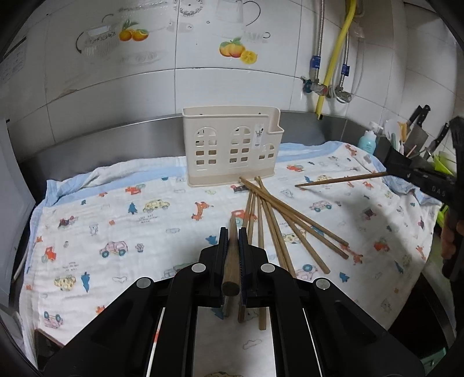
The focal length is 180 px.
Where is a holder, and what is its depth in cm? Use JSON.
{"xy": [232, 145], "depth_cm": 31.3}
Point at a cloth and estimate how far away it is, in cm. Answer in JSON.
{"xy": [115, 220], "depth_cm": 25.7}
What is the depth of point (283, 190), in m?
0.359
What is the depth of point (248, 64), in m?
0.364
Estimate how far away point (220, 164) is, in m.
0.333
